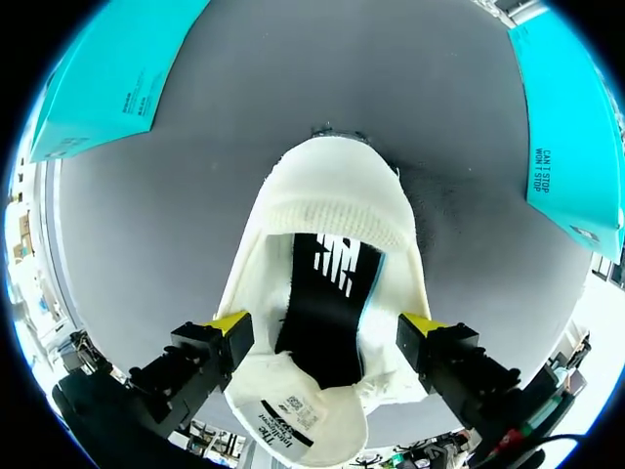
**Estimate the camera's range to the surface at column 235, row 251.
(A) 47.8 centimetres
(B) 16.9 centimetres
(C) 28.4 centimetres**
(B)

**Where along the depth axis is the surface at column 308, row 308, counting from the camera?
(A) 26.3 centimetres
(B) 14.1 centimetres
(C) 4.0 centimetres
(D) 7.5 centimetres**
(B)

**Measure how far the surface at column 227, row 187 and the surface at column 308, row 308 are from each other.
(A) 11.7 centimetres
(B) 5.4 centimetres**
(A)

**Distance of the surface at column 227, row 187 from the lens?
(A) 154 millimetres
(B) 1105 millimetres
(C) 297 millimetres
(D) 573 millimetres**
(A)

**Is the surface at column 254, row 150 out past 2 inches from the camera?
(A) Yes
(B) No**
(A)

